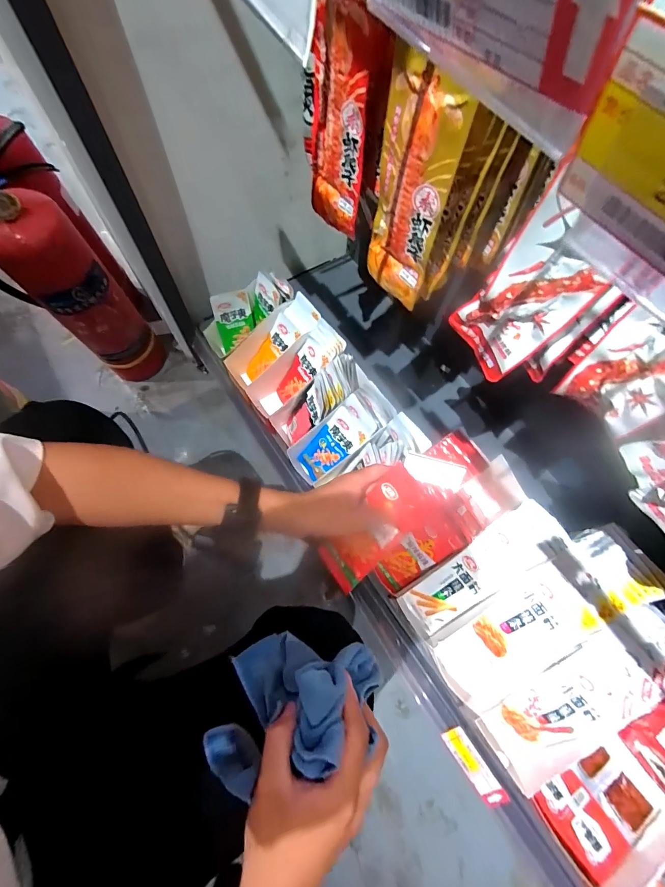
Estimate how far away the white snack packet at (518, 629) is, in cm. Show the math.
Endpoints: (447, 684), (578, 591)
Physical span ≈ 23.3 cm
Span in pixels = √((578 - 447)² + (684 - 591)²) = 161 px
Focal length ≈ 380 px
Distance = focal length × physical span / span in pixels = 380 × 23.3 / 161 = 55.0 cm
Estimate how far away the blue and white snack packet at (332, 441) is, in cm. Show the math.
Endpoints: (298, 472), (370, 413)
Physical span ≈ 15.8 cm
Span in pixels = √((370 - 298)² + (472 - 413)²) = 93 px
Distance = focal length × physical span / span in pixels = 380 × 15.8 / 93 = 64.6 cm
